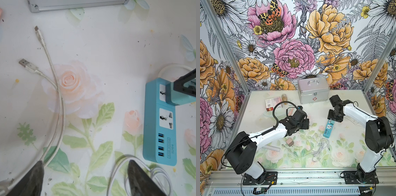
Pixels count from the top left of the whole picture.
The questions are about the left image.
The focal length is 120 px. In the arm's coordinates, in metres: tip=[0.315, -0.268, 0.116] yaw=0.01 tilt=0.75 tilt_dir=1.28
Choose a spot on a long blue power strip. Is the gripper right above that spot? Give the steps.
Long blue power strip: pixel (157, 145)
Going straight down, the gripper lands at: (70, 149)
Gap right in the image ≈ 0.155 m
Gap up in the image ≈ 0.003 m
Image right, in the arm's axes = (cos(yaw), sin(yaw)) = (cos(0.01), sin(0.01)) = (1.000, 0.010)
Image up, in the arm's axes = (-sin(yaw), cos(yaw)) = (-0.010, 1.000)
Move = gap right × image right + gap up × image up = 0.155 × (1.000, 0.010) + 0.003 × (-0.010, 1.000) = (0.155, 0.005) m
Target = tip + move = (0.315, -0.268) + (0.155, 0.005) = (0.470, -0.263) m
Length of the move = √(0.155² + 0.005²) = 0.155 m
Lined up (within 0.02 m)? 0.155 ≥ 0.02, so no
